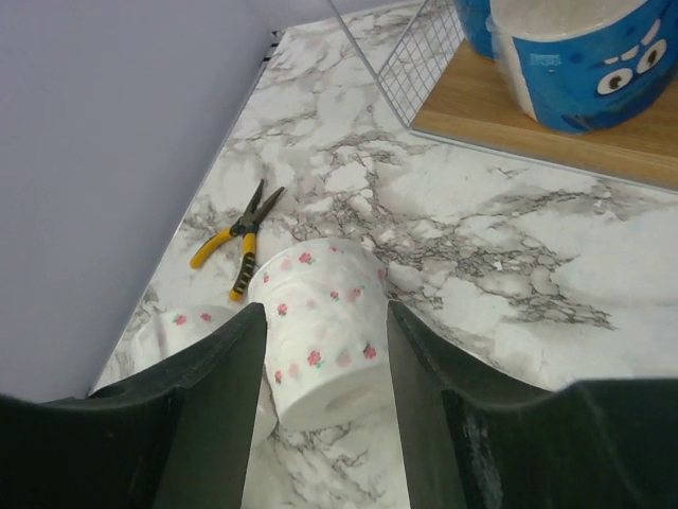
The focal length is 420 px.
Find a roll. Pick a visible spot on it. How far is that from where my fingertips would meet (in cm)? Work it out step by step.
Where the fingertips would meet: at (324, 312), depth ≈ 14.9 cm
Roll: at (321, 288), depth ≈ 30.3 cm
Ahead = object depth - fingertip depth = 30.3 - 14.9 = 15.4 cm
Right of the fingertips ≈ -0.9 cm
Down from the fingertips ≈ 0.4 cm
Straight-line distance = √(ahead² + right² + down²) = √(15.4² + (-0.9)² + 0.4²) = 15.4 cm
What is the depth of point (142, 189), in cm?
62.4
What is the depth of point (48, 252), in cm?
55.1
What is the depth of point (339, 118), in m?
0.52
